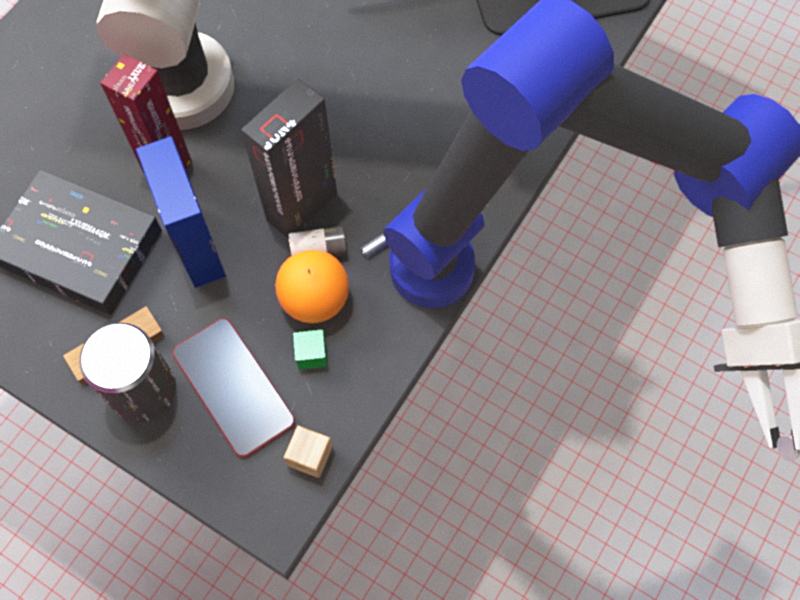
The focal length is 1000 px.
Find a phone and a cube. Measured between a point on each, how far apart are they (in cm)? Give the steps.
Phone: pixel (233, 388), depth: about 108.0 cm
Cube: pixel (308, 451), depth: about 102.4 cm
Difference in the image plane: about 10.4 cm
Depth difference = 108.0 - 102.4 = 5.6 cm
Distance = sqrt(difference in the image plane^2 + depth difference^2) = sqrt(10.4^2 + 5.6^2) = 11.8 cm
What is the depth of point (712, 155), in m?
0.776
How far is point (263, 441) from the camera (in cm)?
105.7
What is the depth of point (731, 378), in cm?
189.8
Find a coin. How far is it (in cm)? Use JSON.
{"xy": [787, 448], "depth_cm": 82.6}
